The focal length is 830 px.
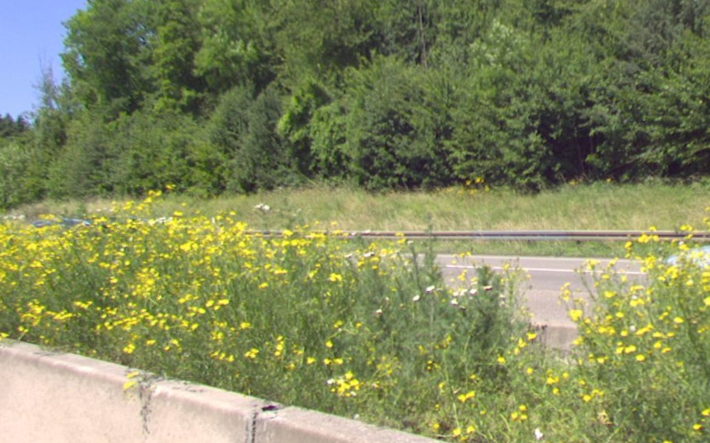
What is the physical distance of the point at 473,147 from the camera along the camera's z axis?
36.4 meters

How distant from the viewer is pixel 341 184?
46.2m

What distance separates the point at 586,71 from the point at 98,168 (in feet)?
145

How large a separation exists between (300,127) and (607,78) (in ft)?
63.5

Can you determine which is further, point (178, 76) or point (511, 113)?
point (178, 76)

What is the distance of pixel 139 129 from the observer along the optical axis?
209ft

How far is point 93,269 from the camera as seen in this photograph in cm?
504

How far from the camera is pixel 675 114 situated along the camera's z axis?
2809 centimetres

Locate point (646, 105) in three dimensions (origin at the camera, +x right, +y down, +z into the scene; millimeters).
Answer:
(11076, -4307, 30464)

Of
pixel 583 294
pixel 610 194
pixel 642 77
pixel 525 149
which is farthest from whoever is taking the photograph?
pixel 525 149

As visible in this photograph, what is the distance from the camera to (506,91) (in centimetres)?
3578

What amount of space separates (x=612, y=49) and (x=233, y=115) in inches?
1110

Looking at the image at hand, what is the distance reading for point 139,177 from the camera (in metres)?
61.0

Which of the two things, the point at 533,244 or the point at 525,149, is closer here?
the point at 533,244

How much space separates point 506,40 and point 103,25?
46.7 meters

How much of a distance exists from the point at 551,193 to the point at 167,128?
124 ft

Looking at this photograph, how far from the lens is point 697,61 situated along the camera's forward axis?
1118 inches

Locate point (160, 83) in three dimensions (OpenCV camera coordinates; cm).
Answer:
(-1369, -970, 6281)

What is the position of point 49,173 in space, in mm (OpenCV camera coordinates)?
(-25664, -4031, 76116)

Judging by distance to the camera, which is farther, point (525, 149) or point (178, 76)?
point (178, 76)

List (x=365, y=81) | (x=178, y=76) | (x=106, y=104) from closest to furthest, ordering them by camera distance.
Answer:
(x=365, y=81) < (x=178, y=76) < (x=106, y=104)

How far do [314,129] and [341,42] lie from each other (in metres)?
5.68

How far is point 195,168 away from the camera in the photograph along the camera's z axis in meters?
56.8
